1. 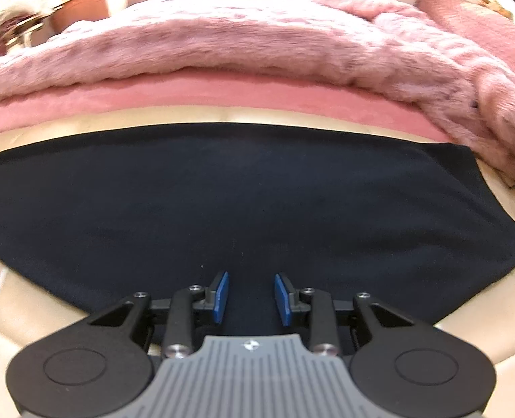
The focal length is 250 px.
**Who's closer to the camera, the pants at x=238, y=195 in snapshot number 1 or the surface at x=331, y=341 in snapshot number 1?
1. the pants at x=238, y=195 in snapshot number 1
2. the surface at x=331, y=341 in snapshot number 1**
2

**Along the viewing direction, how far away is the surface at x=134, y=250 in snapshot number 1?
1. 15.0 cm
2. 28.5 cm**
1

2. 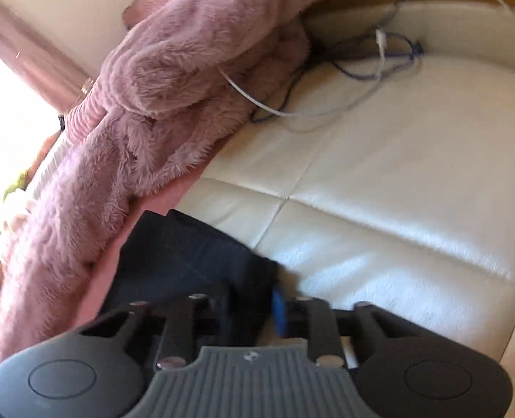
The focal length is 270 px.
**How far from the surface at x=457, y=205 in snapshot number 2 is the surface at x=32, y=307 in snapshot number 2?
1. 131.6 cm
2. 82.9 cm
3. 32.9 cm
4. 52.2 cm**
4

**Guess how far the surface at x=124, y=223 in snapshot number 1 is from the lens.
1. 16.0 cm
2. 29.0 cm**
1

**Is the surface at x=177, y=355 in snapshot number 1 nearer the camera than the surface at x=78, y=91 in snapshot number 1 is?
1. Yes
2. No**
1

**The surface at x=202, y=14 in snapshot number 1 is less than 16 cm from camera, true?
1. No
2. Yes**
1

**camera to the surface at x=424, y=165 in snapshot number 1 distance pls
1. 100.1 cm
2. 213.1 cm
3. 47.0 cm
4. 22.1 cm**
4

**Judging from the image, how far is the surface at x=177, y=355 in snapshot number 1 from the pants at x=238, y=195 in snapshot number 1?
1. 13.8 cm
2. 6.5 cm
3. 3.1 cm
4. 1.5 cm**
1

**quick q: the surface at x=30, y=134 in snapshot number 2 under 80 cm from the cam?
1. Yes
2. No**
2

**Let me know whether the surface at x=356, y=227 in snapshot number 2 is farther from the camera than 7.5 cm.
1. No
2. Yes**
2

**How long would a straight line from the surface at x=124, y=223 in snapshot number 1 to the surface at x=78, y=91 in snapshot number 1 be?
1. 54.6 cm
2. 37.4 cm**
2

